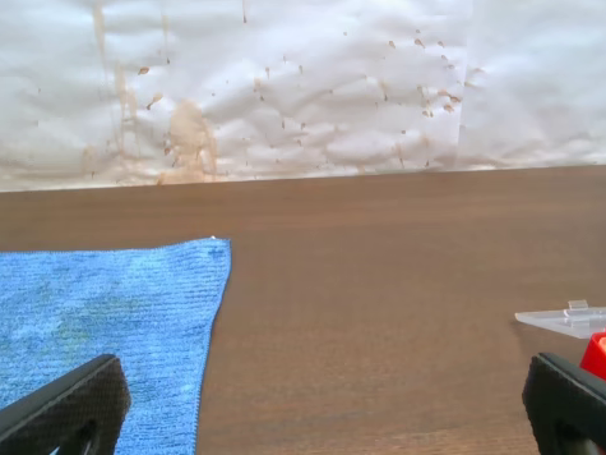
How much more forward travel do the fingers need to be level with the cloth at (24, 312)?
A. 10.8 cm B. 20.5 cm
B.
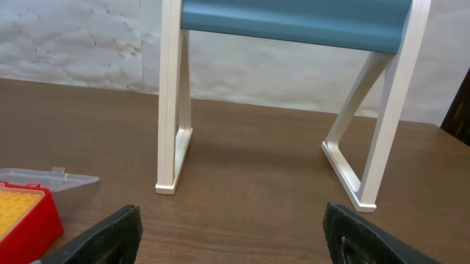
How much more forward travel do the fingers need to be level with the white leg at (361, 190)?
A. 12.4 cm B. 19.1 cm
B.
